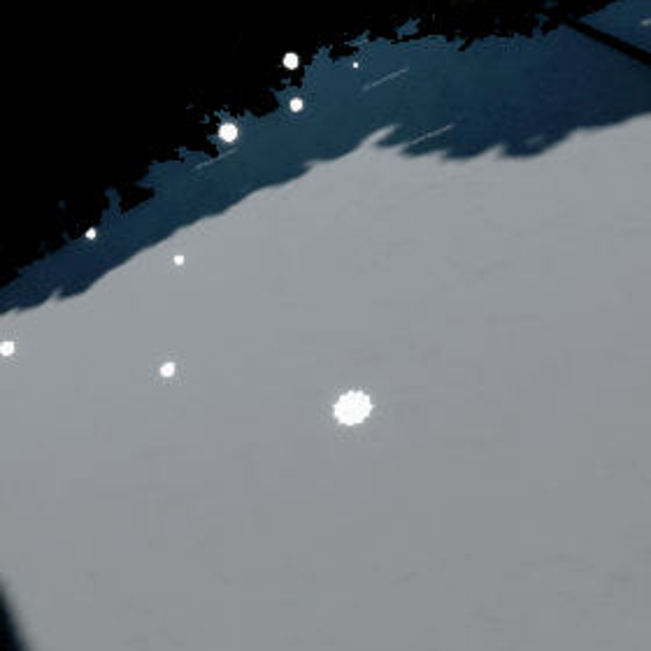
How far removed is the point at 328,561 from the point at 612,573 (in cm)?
130

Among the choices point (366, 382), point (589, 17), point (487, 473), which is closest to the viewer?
point (487, 473)

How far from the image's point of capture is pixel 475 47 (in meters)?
9.37

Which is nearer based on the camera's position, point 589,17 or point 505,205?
point 505,205

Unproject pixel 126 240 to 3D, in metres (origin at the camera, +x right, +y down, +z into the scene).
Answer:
(-2.54, -1.09, 9.11)

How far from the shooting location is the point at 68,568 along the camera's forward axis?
4.64 m

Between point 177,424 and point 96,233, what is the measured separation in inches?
209

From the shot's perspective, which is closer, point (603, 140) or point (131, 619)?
point (131, 619)

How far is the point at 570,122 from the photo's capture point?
6.69m

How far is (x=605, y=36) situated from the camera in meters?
7.63

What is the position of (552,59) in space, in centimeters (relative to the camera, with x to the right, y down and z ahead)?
(234, -283, 801)

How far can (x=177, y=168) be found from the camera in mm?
10704

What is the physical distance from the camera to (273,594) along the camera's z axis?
12.7ft

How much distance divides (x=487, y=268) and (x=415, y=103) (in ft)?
12.9

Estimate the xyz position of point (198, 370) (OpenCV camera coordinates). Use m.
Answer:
(-1.03, 0.34, 5.89)

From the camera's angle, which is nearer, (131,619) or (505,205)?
(131,619)

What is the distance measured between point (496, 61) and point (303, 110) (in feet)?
9.28

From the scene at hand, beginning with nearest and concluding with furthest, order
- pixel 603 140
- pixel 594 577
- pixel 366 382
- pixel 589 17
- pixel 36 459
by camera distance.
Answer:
pixel 594 577, pixel 366 382, pixel 36 459, pixel 603 140, pixel 589 17

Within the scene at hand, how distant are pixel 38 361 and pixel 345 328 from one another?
355 cm

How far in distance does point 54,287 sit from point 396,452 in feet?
19.6

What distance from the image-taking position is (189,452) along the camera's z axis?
5085 millimetres

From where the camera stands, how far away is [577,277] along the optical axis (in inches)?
194

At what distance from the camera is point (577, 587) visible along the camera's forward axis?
3337 millimetres
